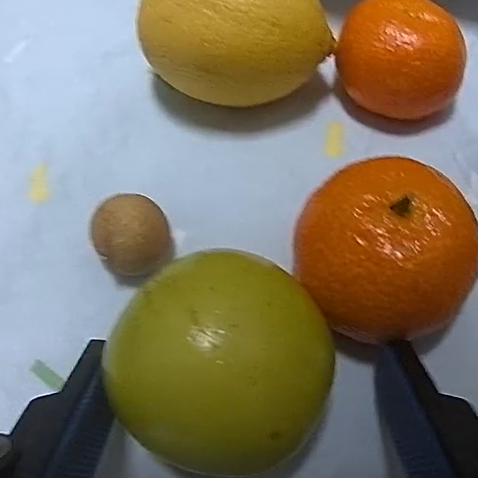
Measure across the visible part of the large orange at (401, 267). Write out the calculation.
Physical size ≈ 4.5 cm
Edge pixels: (335, 172), (444, 328)
Size in pixels = sqrt((444 - 335)^2 + (328 - 172)^2) = 190 px
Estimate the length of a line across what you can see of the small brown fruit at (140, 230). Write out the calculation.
Physical size ≈ 2.1 cm
Edge pixels: (95, 253), (166, 218)
Size in pixels = sqrt((166 - 95)^2 + (253 - 218)^2) = 79 px
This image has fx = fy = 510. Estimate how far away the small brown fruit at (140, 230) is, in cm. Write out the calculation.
Distance from the camera = focal length * physical size / size in pixels = 510 * 2.1 / 79 = 13.6 cm
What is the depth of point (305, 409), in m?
0.091
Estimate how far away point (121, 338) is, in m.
0.093
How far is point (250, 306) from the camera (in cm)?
9.1
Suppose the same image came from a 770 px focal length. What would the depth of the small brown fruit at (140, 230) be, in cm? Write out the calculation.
Distance from the camera = focal length * physical size / size in pixels = 770 * 2.1 / 79 = 20.5 cm
